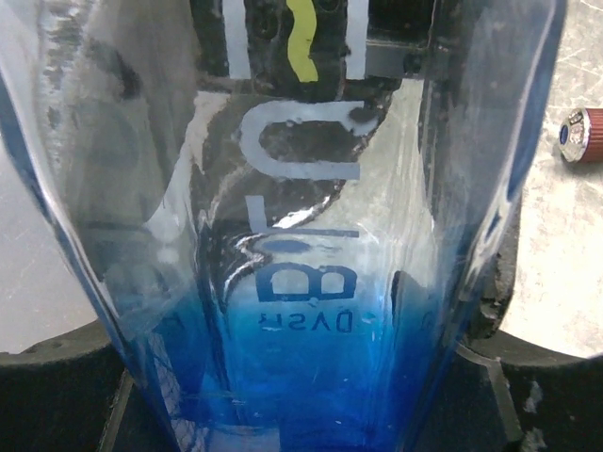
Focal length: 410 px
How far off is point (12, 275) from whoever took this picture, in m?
I'd estimate 0.44 m.
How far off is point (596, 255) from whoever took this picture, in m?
I'd estimate 0.26 m.
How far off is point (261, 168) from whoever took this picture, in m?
I'd estimate 0.07 m.
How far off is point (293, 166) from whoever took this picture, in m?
I'd estimate 0.07 m.
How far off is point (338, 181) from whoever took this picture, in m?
I'd estimate 0.07 m.
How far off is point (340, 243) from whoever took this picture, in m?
I'd estimate 0.07 m.
